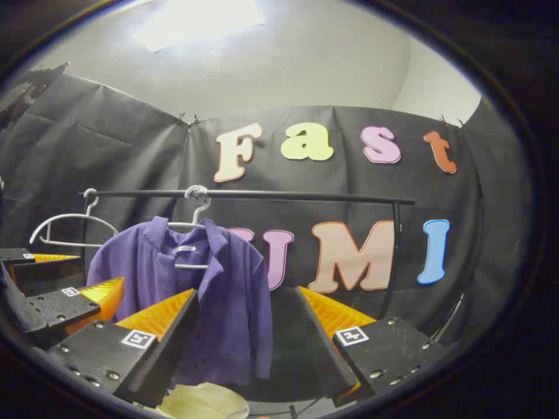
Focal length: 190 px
Which is farther from the spot the photo was taken from, pixel column 227, row 188 or pixel column 250, row 303?
Pixel column 227, row 188, I'd say.
Give me the range from the camera to pixel column 172, row 112.
Estimated at 0.918 meters.
Order pixel column 298, row 209 and pixel column 333, row 110 by distance to the camera: which is closest?
That would be pixel column 298, row 209.
How far is pixel column 172, row 112 to pixel column 273, row 164?
Somewhere around 0.835 meters.
Camera-to-pixel column 273, row 164 range?
Somewhere near 0.819 meters.
Pixel column 191, row 120 is how far from the camera?
Close to 1.067 meters.
